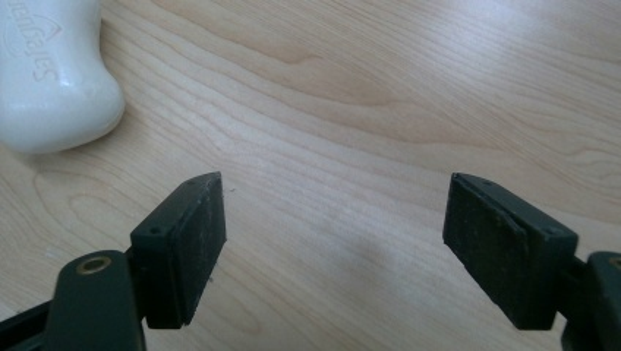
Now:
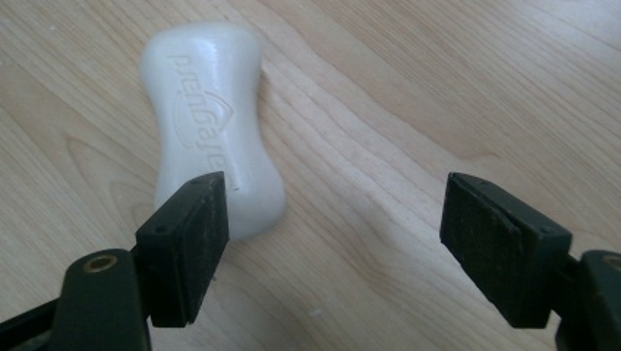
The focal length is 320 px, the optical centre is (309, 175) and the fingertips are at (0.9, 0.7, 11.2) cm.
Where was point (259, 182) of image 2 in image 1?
[87, 78]
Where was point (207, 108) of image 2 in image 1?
[35, 26]
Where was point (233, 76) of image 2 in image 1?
[62, 5]
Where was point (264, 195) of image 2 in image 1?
[92, 88]
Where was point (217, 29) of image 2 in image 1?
out of view
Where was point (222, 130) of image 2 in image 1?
[49, 40]
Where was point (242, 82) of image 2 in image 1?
[73, 10]
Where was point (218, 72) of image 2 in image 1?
[48, 2]
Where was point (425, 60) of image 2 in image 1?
out of view
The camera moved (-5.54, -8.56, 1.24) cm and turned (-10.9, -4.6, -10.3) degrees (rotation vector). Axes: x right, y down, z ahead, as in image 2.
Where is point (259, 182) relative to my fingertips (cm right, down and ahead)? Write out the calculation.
In image 1: (87, 78)
Lens distortion: small
Without the rotation = (87, 78) rotated by (10.9, 4.6, 10.3) degrees = (132, -25)
Parallax in y = -25 - 182 = -207 px
Pixels from centre = -25 - 175 = -200 px
Depth = (focal length * move down - pixels from centre * move ahead) / parallax = (320 * (-8.56) - (-200) * 1.24) / (-207) = (-2739.2 - (-248)) / (-207) = -2491.2 / (-207) = 12.0 cm
Right of the camera = (x - centre x) * depth / focal length = (259 - 309) * 12.0 / 320 = -1.9 cm
Down from the camera = (y - centre y) * depth / focal length = (182 - 175) * 12.0 / 320 = 0.3 cm
From the fingertips = (right, down, depth) - fingertips = (-1.9, 0.3, 12.0) - (0.9, 0.7, 11.2) = (-2.8, -0.4, 0.8) cm
Would the fingertips close on that exact spot? maybe
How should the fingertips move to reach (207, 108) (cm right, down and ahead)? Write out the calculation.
In image 1: (35, 26)
Lens distortion: small
Without the rotation = (35, 26) rotated by (10.9, 4.6, 10.3) degrees = (83, -93)
Parallax in y = -93 - 108 = -201 px
Pixels from centre = -93 - 175 = -268 px
Depth = (focal length * move down - pixels from centre * move ahead) / parallax = (320 * (-8.56) - (-268) * 1.24) / (-201) = (-2739.2 - (-332.32)) / (-201) = -2406.88 / (-201) = 12.0 cm
Right of the camera = (x - centre x) * depth / focal length = (207 - 309) * 12.0 / 320 = -3.8 cm
Down from the camera = (y - centre y) * depth / focal length = (108 - 175) * 12.0 / 320 = -2.5 cm
From the fingertips = (right, down, depth) - fingertips = (-3.8, -2.5, 12.0) - (0.9, 0.7, 11.2) = (-4.7, -3.2, 0.8) cm
Would the fingertips close on that exact spot? no
